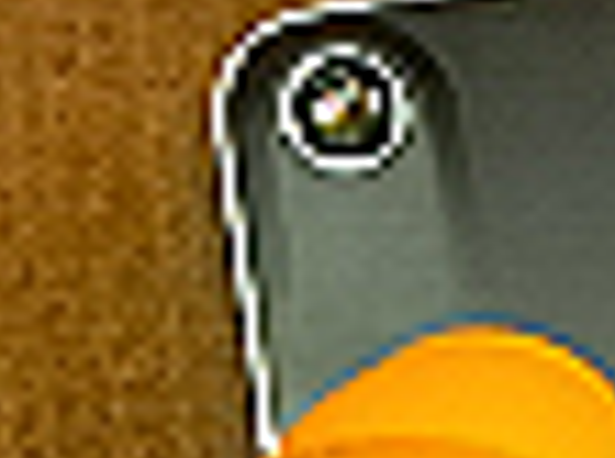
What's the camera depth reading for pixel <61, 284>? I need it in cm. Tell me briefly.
Looks like 72.4 cm.
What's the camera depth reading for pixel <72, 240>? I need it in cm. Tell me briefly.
Looks like 72.9 cm.
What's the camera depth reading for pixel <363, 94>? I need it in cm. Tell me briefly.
Looks like 44.1 cm.
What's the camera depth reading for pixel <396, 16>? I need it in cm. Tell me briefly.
Looks like 46.2 cm.
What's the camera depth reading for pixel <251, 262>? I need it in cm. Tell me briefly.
Looks like 43.4 cm.
